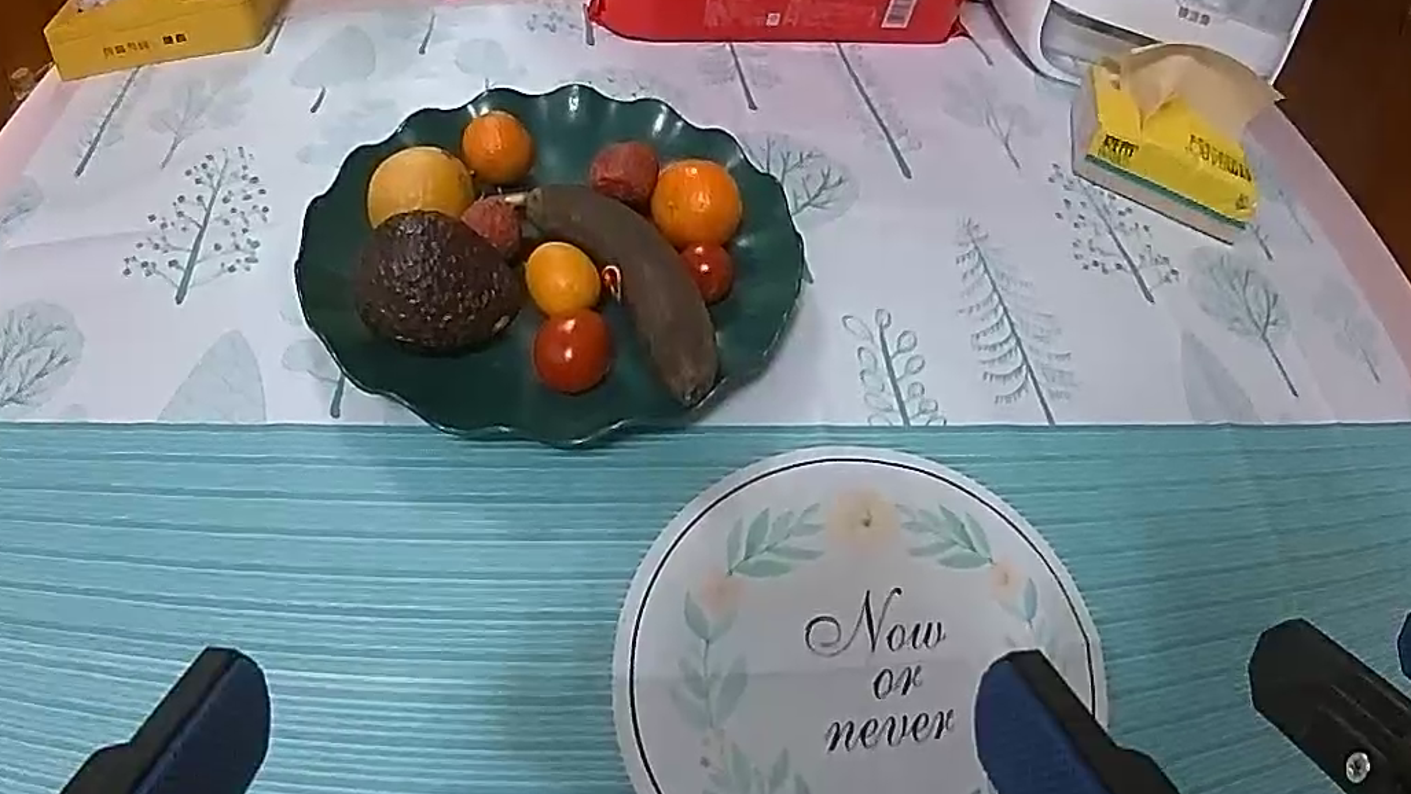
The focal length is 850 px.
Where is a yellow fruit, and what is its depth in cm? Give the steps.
Position in the image: (419, 184)
Edges: (368, 189), (468, 178)
Apparent size = √((468 − 368)² + (189 − 178)²) = 101 px
True size ≈ 4.8 cm
Distance from the camera = focal length × true size ÷ apparent size = 850 × 4.8 ÷ 101 = 40.4 cm
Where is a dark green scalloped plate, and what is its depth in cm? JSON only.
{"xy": [761, 311], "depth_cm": 37.4}
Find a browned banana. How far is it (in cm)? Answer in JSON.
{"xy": [639, 285], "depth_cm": 35.3}
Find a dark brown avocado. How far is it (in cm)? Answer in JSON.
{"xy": [434, 282], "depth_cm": 33.0}
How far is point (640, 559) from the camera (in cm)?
32.2
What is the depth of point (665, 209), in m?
0.392
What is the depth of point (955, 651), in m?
0.303
